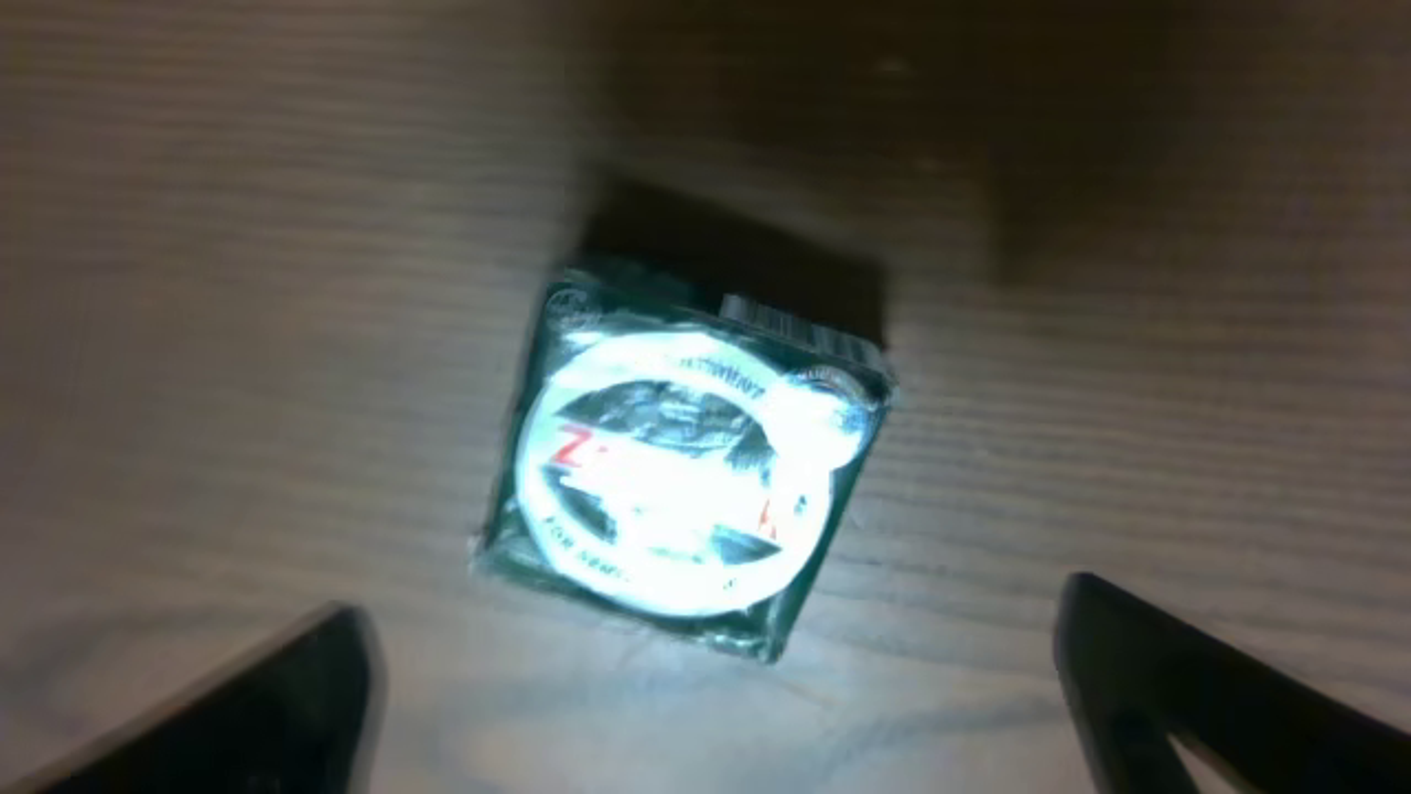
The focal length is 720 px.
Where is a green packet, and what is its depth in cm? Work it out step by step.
Pixel: (702, 404)
Edge pixels: (516, 400), (842, 510)
Size in pixels = √((842 − 516)² + (510 − 400)²) = 344 px
True size ≈ 5.9 cm
Depth = focal length × true size ÷ size in pixels = 720 × 5.9 ÷ 344 = 12.3 cm
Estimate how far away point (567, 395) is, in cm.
12.1
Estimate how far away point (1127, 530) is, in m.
0.14
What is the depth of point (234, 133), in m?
0.14
